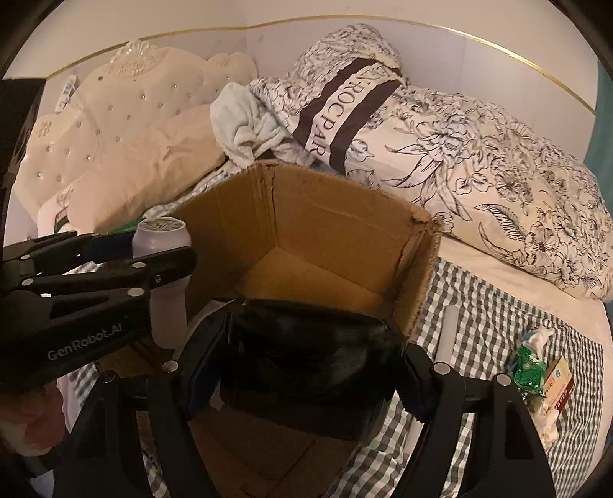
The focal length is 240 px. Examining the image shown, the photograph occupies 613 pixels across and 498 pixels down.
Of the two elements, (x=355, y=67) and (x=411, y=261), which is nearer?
(x=411, y=261)

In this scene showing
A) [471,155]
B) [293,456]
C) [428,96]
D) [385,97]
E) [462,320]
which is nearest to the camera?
[293,456]

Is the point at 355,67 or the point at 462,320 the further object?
the point at 355,67

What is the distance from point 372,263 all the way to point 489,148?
37.7cm

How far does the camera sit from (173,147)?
0.476m

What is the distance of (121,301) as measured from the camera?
0.063 m

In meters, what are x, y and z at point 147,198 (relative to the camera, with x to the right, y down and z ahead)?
(-0.320, -0.119, 0.390)

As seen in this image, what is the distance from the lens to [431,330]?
0.911 ft

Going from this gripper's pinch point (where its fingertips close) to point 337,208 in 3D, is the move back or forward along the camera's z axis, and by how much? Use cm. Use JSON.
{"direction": "forward", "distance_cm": 13.4}

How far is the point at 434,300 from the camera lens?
309mm

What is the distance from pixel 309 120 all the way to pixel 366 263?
32.6cm

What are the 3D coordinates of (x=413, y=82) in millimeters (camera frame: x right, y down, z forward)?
(495, -808, 790)

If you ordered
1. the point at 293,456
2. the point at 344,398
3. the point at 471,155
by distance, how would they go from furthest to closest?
the point at 471,155 > the point at 293,456 > the point at 344,398

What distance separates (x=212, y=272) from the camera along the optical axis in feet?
0.923

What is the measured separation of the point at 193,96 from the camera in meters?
0.968

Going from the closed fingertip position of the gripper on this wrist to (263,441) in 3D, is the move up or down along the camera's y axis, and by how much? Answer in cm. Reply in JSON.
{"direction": "down", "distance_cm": 15.0}

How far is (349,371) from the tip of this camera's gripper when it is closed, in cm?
5.4

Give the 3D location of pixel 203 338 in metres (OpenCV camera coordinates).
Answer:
(-0.042, 0.033, 0.087)

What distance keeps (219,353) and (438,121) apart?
0.511m

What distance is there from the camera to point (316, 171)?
0.823ft

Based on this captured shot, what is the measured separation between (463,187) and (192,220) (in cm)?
43.0

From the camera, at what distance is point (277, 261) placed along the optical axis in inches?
13.97

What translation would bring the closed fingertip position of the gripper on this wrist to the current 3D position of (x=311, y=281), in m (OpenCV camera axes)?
(0.006, -0.002, 0.200)

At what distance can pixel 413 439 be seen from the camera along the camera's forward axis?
177mm

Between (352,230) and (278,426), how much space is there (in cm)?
23.2

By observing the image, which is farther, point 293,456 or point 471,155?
point 471,155

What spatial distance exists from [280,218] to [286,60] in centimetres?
136.5
